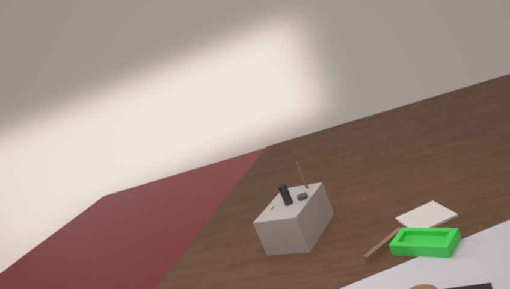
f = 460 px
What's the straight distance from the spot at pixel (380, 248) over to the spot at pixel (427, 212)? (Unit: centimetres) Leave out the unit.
11.2
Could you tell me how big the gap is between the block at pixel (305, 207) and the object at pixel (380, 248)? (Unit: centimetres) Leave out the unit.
11.5
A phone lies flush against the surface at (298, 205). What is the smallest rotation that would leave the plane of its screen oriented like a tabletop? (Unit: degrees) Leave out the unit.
0
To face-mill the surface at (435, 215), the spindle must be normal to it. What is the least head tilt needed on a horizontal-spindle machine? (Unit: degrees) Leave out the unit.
90
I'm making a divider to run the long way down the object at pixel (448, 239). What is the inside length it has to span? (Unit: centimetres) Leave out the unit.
6.7
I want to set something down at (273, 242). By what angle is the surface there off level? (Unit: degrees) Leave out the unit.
90
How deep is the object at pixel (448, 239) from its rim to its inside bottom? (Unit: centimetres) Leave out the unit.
0.8
